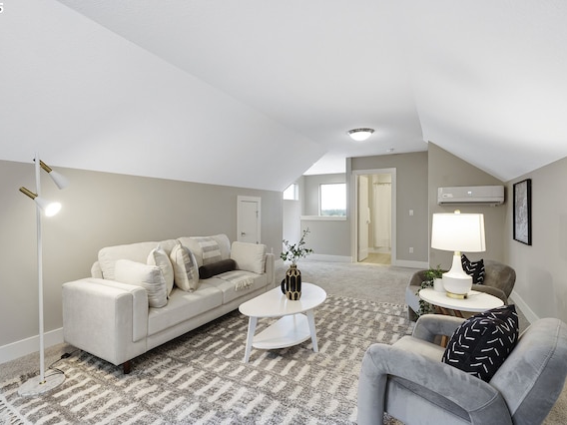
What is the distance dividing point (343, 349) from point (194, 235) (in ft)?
8.85

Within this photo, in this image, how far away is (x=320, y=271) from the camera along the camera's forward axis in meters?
6.06

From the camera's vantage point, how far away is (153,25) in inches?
77.1

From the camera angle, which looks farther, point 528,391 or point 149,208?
point 149,208

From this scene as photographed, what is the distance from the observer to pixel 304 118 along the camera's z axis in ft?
13.3

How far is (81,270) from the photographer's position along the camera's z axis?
295 cm

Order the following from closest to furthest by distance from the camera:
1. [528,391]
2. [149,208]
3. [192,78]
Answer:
[528,391] → [192,78] → [149,208]

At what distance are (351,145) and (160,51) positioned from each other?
13.3 ft

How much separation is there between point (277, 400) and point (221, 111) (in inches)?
113

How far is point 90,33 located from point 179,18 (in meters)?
0.63

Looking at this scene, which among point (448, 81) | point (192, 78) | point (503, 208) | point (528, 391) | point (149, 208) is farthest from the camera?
point (503, 208)

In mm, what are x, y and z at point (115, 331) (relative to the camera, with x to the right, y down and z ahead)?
(-1203, 852, 2114)

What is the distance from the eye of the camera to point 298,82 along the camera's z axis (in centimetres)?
290

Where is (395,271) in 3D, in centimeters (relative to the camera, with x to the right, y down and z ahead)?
(224, 119, 605)

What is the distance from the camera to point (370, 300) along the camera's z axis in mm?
4100

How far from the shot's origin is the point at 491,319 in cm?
145

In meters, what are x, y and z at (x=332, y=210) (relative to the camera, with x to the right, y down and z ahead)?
(1.39, -0.07, 8.55)

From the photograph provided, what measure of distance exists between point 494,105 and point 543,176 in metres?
1.36

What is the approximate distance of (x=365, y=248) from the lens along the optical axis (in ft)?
26.3

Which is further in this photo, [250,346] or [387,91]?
[387,91]

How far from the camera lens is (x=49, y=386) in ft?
6.71

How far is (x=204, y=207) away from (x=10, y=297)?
2.52 meters

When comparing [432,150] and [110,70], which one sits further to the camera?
[432,150]
